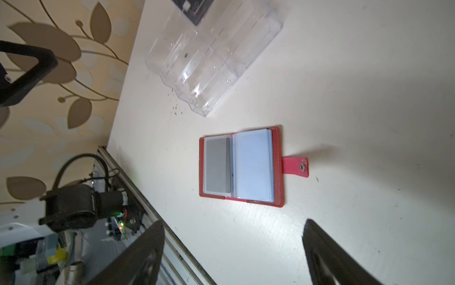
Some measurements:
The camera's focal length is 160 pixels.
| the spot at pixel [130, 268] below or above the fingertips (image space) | below |
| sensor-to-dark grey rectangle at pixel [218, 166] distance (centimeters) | 27.5 |
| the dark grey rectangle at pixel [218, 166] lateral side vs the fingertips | left |
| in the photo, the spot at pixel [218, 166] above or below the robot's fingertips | above |
